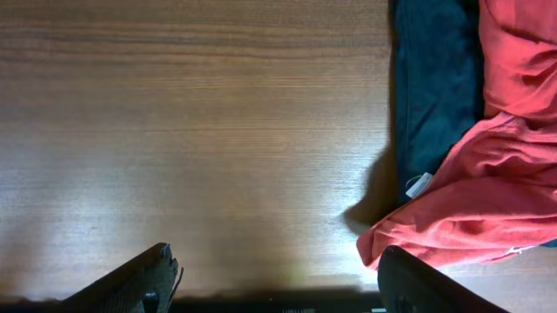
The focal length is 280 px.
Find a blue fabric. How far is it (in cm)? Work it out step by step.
Position in the image: (438, 52)
Endpoints: (395, 102), (483, 100)
Size in pixels = √((483 - 395)² + (102 - 100)²) = 88 px
Real size ≈ 8.2 cm
Depth = focal length · real size / size in pixels = 280 · 8.2 / 88 = 26.1 cm
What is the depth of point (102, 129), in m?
0.30
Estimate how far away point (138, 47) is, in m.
0.27
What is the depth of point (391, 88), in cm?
29.1
